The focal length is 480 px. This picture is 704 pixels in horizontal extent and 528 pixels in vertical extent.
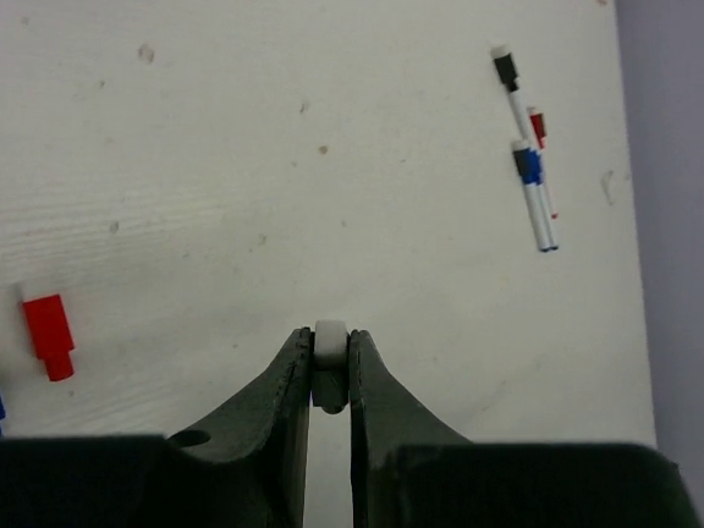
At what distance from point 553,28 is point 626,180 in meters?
0.25

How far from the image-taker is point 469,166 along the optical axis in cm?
39.0

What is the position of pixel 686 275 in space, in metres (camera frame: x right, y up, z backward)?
(0.471, -0.016, -0.652)

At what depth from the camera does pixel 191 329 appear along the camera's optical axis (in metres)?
0.23

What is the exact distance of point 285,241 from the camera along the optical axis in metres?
0.27

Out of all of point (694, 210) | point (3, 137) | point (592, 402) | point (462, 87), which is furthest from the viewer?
point (694, 210)

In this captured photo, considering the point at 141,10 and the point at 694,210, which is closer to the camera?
the point at 141,10

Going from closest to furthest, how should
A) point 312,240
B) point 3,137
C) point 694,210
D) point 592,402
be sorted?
point 3,137, point 312,240, point 592,402, point 694,210

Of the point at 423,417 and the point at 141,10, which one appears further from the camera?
the point at 141,10

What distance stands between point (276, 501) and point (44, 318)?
0.510 feet

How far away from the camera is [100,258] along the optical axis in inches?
8.22

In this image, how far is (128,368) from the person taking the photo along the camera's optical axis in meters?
0.22

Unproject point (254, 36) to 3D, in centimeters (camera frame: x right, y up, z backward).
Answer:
(-5.3, 12.5, -26.0)

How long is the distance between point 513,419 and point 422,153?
25.2 cm

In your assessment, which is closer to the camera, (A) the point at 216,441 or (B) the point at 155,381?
(A) the point at 216,441

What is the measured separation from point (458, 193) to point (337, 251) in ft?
0.44

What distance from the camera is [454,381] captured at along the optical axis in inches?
14.53

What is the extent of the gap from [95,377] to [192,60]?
0.16 m

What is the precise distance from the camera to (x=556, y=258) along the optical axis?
486mm

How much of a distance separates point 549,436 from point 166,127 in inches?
17.35

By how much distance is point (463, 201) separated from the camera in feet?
1.25

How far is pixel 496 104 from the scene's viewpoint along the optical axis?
41.9 cm

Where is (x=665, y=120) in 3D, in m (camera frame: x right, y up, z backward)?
(0.432, 0.198, -0.636)
